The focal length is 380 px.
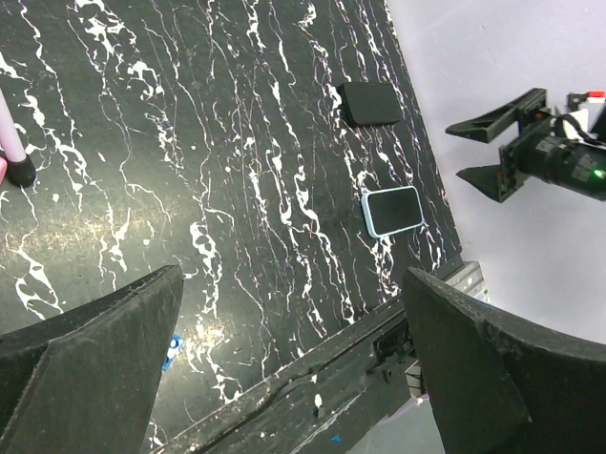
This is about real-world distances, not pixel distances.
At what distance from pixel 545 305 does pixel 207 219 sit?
69.8cm

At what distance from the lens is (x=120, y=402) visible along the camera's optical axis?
97mm

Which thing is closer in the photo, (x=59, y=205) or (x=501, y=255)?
(x=59, y=205)

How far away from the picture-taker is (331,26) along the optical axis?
0.651 metres

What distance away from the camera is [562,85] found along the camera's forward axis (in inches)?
25.11

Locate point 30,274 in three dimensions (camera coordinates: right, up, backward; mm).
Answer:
(-236, -41, -315)

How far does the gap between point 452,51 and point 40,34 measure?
0.698 metres

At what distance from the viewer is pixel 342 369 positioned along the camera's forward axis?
52.8cm

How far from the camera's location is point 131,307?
0.102 metres

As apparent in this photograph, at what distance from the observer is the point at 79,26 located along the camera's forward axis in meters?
0.378

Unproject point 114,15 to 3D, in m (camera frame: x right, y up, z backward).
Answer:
(-0.207, 0.232, -0.404)

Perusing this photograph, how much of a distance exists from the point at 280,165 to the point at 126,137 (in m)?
0.201

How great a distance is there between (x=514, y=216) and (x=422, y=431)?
43.9 cm

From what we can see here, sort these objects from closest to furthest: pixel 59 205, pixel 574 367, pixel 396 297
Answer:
pixel 574 367 < pixel 59 205 < pixel 396 297

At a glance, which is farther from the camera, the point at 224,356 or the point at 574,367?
the point at 224,356

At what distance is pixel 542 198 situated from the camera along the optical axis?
0.694 m

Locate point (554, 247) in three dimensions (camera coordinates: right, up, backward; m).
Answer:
(0.476, -0.039, -0.706)

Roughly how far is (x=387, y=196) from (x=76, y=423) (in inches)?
24.09

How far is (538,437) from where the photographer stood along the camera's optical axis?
7.0 cm

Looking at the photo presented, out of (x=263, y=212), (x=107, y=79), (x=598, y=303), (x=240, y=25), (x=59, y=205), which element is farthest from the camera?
(x=598, y=303)

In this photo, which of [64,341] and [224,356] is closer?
[64,341]

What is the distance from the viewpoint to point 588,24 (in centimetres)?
60.0

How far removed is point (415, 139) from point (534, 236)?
0.973ft
